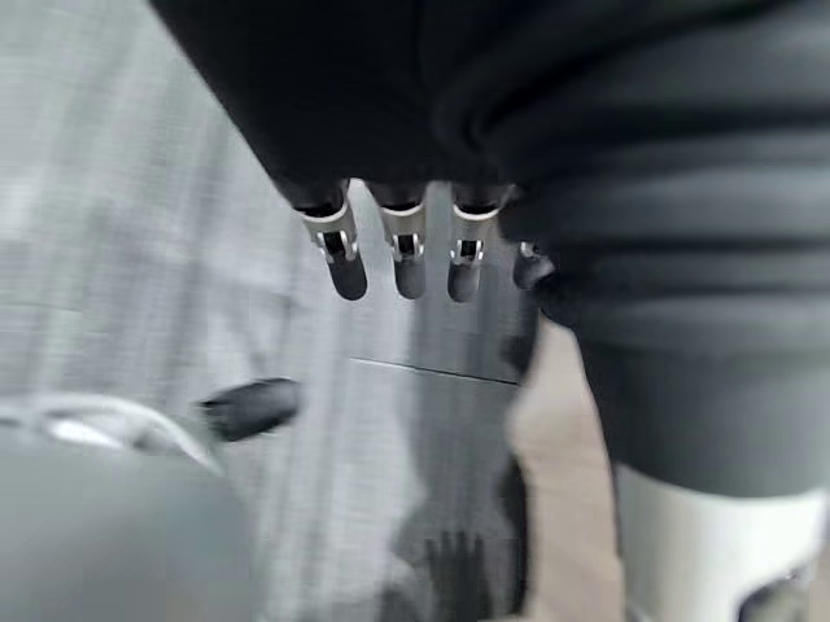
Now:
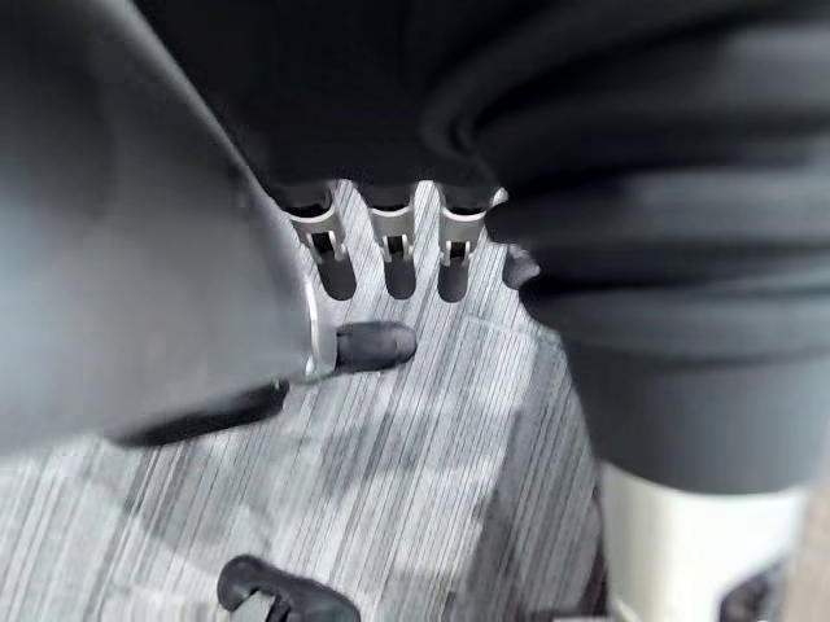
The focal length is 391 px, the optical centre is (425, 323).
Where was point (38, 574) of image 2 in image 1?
out of view
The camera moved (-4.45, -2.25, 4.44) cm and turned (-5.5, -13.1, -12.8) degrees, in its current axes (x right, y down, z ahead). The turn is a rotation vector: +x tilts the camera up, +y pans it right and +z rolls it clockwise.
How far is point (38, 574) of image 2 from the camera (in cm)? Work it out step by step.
Same point in image 1: out of view, so can't triangulate
Depth by eye ≈ 51.1 cm
